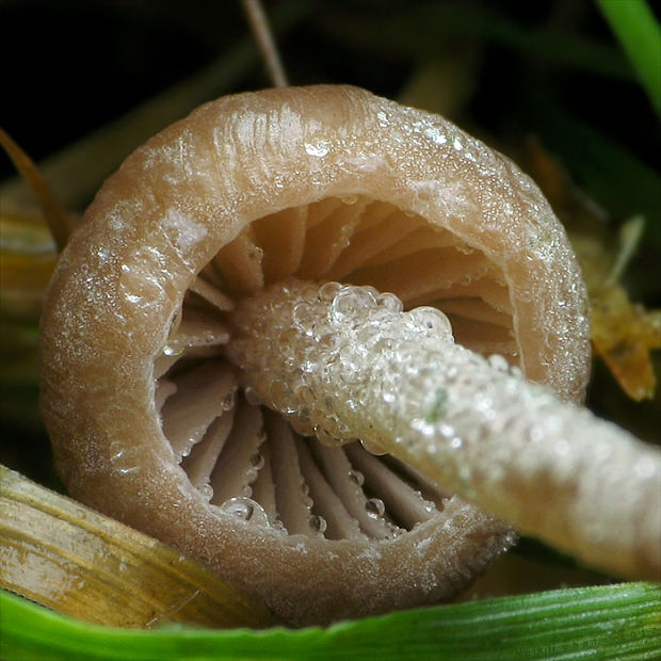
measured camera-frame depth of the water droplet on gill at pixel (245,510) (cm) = 3.4
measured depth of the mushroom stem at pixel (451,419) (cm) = 3.0
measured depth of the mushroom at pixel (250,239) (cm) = 3.5
